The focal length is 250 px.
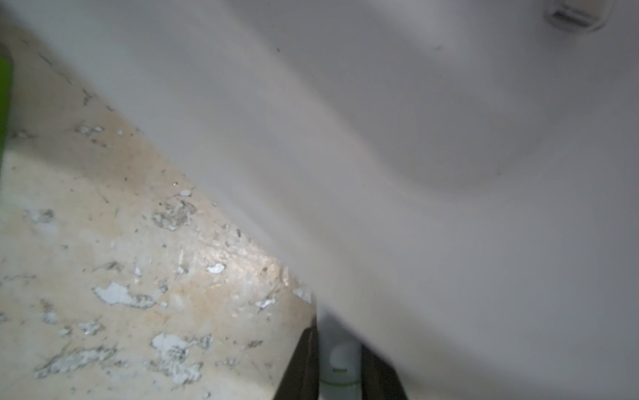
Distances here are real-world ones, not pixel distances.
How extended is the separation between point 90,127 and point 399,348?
125 mm

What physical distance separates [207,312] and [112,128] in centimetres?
6.5

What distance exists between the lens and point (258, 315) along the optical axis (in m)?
0.089

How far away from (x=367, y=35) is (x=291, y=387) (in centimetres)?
9.5

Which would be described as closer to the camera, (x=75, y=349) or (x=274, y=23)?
(x=274, y=23)

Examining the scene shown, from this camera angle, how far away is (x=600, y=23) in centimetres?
6.6

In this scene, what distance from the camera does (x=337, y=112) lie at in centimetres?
7.8

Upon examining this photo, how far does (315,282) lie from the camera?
0.085 meters

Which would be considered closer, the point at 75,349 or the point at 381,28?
the point at 381,28

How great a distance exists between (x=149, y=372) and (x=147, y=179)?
0.069 metres

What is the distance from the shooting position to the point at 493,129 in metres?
0.077

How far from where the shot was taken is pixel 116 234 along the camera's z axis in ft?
0.293

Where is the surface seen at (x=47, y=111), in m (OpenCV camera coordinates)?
(-0.087, -0.026, 0.084)

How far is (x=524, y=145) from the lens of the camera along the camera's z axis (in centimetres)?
7.8

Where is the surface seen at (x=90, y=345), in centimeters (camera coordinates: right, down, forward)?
(-8.6, 5.1, 9.7)

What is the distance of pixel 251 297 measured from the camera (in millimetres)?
89

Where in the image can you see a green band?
[340,385]
